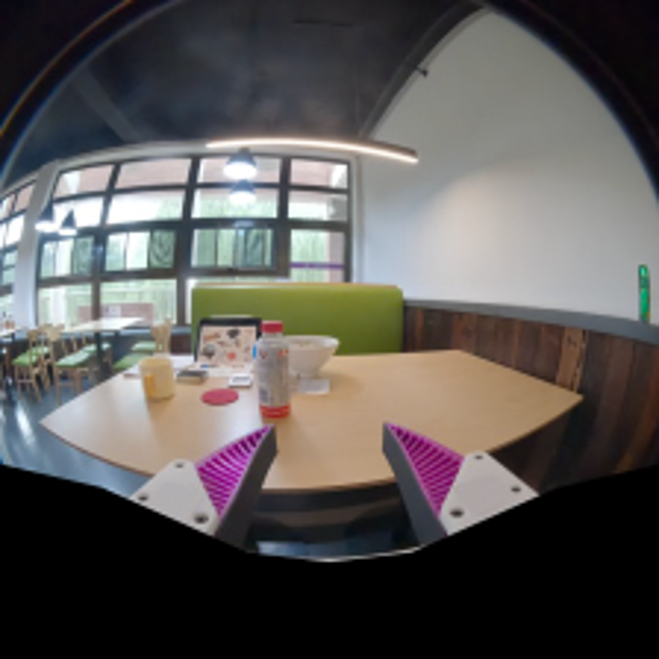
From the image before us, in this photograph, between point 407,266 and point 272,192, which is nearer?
point 407,266

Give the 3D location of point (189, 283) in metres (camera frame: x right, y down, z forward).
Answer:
(-1.658, -0.518, 2.663)

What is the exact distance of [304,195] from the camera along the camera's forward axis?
284.8 cm

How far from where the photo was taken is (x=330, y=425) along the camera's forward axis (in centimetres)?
42.4

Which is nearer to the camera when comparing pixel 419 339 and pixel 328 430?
pixel 328 430

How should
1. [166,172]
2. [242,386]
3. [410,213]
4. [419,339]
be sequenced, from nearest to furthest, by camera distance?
[242,386], [419,339], [410,213], [166,172]

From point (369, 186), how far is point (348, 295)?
1614mm

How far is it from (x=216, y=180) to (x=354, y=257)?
2.002 metres

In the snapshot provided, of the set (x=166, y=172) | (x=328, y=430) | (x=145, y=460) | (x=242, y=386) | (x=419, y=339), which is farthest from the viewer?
(x=166, y=172)

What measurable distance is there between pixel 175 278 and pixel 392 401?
296.8cm

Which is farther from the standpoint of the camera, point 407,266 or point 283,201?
point 283,201

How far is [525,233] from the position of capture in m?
0.797

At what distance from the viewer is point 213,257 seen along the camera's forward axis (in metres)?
2.697

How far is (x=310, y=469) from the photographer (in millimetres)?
300

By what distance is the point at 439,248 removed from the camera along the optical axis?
56.50 inches

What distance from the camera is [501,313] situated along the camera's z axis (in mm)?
815

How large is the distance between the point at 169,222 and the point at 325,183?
6.609ft

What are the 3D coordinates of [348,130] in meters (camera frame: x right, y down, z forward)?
(0.211, -2.385, 2.417)

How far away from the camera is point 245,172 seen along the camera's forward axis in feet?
6.098

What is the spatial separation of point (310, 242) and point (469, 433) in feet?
9.436

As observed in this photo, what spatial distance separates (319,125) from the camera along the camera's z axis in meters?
2.280

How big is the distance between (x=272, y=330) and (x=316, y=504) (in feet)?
0.973

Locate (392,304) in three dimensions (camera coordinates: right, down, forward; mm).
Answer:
(389, -149, 1592)
